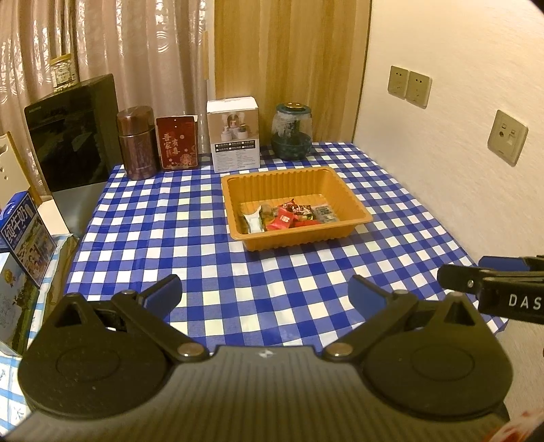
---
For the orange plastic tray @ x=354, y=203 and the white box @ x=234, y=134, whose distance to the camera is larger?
The white box

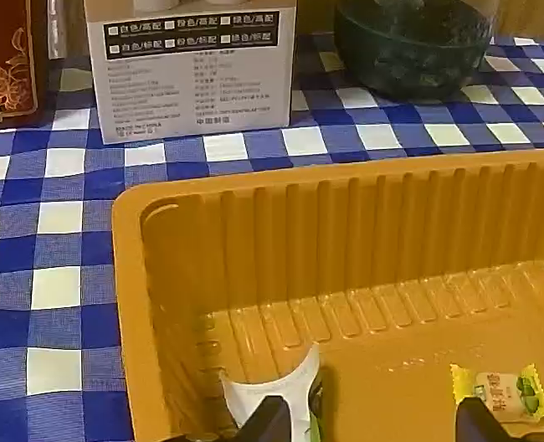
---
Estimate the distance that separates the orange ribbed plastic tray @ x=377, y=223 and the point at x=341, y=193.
~27 millimetres

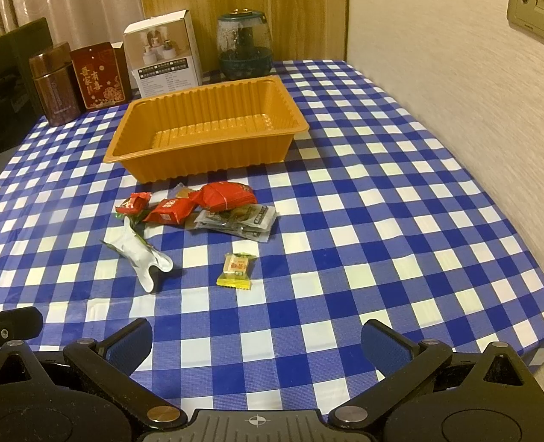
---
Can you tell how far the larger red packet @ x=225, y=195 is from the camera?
~324 millimetres

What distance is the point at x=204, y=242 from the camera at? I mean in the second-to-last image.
~295 millimetres

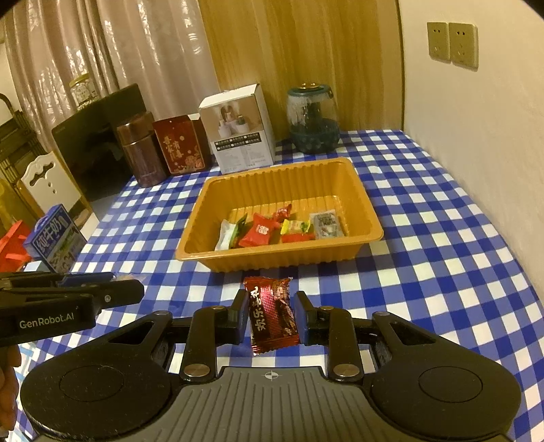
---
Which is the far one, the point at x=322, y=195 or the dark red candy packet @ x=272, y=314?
The point at x=322, y=195

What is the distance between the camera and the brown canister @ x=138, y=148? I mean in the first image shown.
~610 millimetres

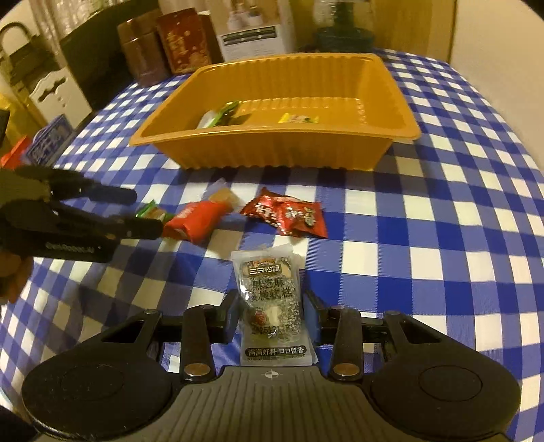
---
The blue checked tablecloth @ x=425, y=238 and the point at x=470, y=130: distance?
~226 millimetres

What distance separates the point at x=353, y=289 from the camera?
~170 millimetres

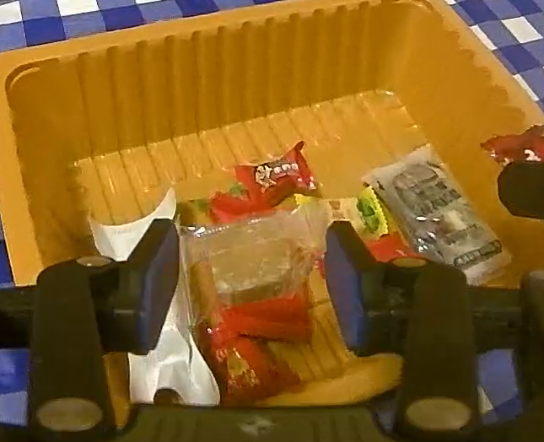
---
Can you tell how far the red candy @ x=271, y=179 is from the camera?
~328 millimetres

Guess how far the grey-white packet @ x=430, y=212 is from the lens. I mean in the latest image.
~324 millimetres

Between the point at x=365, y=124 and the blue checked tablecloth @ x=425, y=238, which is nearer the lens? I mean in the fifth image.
The blue checked tablecloth @ x=425, y=238

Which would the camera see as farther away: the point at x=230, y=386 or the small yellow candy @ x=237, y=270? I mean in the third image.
The small yellow candy @ x=237, y=270

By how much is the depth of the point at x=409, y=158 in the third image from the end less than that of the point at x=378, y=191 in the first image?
116 millimetres

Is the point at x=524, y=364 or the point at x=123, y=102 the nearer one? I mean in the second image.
The point at x=524, y=364

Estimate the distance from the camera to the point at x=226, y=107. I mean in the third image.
~544 millimetres

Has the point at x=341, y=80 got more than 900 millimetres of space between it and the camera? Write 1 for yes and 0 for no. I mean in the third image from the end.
0

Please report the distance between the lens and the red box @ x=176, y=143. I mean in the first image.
~652 millimetres

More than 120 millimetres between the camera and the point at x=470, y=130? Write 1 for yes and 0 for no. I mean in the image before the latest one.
1

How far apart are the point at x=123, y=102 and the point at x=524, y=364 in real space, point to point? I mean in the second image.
~294 millimetres

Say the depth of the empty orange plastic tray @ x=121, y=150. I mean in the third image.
~412 millimetres

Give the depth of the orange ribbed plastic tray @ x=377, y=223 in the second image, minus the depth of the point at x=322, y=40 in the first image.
-327 millimetres

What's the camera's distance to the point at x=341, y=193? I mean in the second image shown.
~301 millimetres

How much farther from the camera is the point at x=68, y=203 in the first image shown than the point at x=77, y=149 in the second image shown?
402 millimetres

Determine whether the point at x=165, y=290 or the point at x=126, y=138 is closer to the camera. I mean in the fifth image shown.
The point at x=165, y=290

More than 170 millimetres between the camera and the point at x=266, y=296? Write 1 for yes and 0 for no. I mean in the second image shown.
1

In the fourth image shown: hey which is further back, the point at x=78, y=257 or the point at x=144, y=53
The point at x=144, y=53

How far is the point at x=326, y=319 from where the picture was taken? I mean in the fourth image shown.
~91 millimetres

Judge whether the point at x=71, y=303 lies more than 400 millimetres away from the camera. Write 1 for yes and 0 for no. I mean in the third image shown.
0

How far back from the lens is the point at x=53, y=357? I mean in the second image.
~288 millimetres

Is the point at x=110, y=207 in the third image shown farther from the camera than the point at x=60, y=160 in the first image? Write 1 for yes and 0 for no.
0

